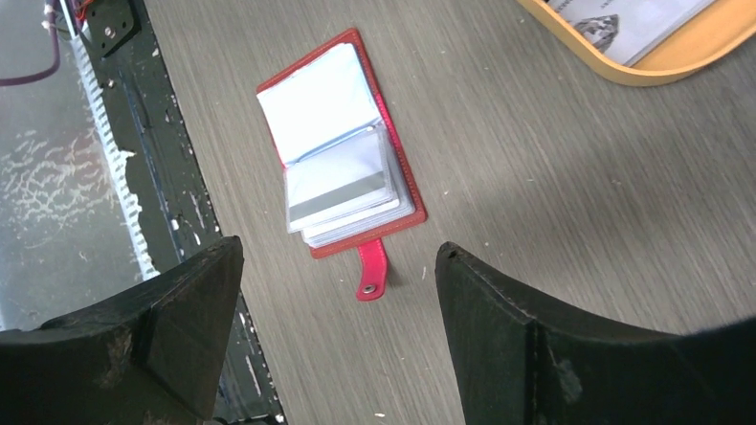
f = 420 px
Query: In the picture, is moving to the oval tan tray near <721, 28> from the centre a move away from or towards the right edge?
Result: towards
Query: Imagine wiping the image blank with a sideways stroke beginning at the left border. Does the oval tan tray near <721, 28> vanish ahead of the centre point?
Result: no
